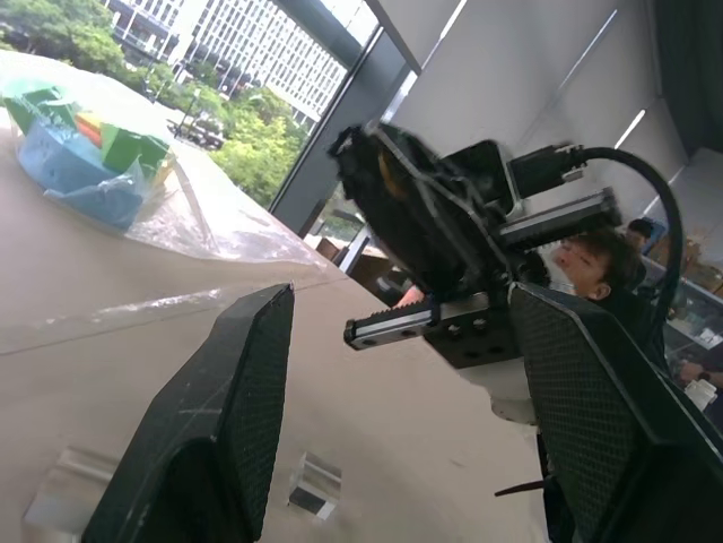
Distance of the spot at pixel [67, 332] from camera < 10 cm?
No.
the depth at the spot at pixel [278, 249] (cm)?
60.9 cm.
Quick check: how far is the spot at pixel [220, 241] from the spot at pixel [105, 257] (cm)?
14.8 cm.
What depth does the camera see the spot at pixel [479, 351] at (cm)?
16.7 cm.
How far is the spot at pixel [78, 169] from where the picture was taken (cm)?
41.3 cm.
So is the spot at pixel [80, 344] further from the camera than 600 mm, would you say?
No.
